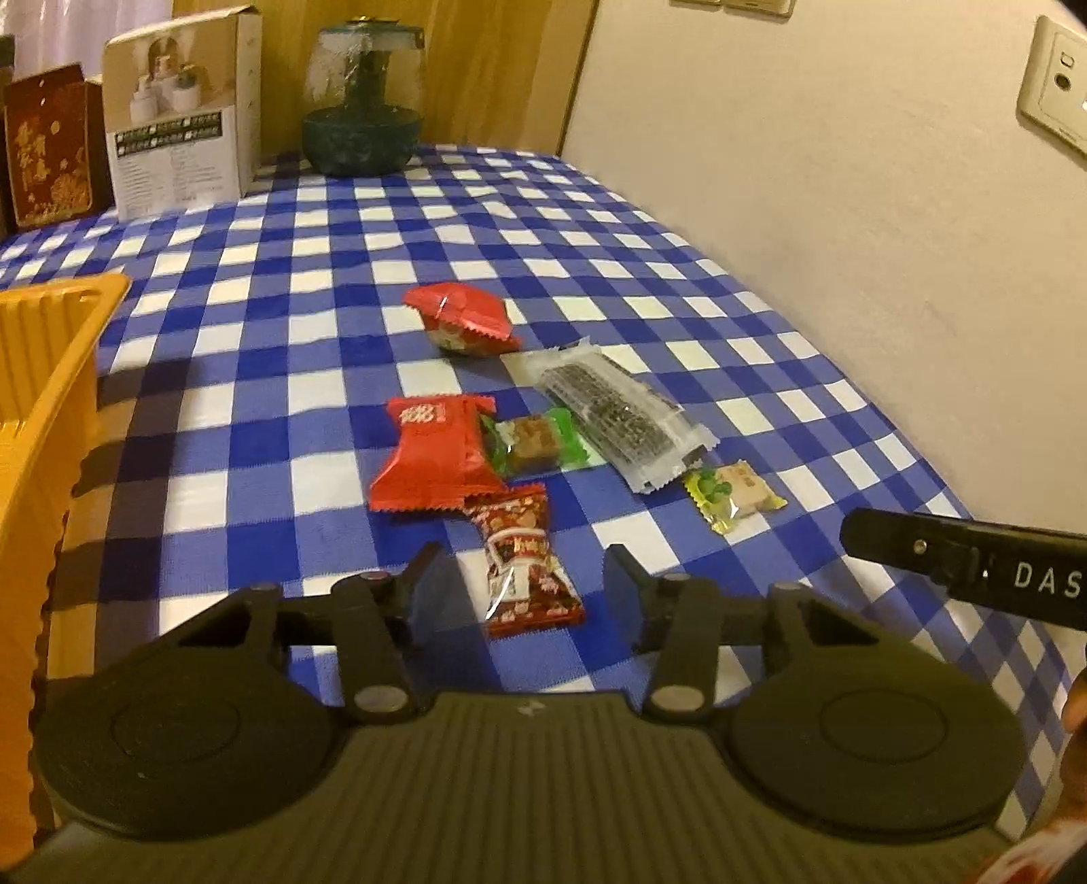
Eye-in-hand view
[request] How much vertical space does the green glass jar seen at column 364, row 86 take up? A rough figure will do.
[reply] 6 inches
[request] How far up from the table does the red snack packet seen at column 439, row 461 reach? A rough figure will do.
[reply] 1 inch
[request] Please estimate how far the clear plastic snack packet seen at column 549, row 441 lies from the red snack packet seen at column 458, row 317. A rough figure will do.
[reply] 3 inches
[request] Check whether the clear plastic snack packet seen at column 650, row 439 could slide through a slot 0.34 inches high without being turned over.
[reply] no
